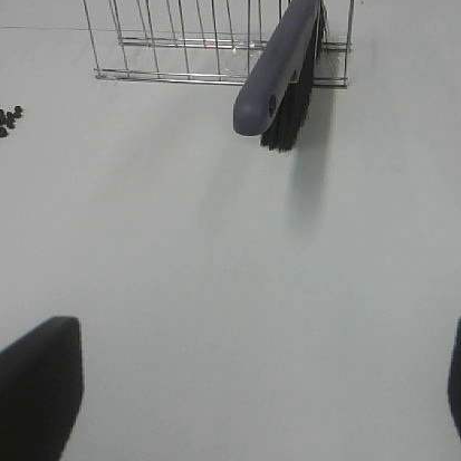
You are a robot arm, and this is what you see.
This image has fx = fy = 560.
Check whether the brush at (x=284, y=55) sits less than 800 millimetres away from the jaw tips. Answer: yes
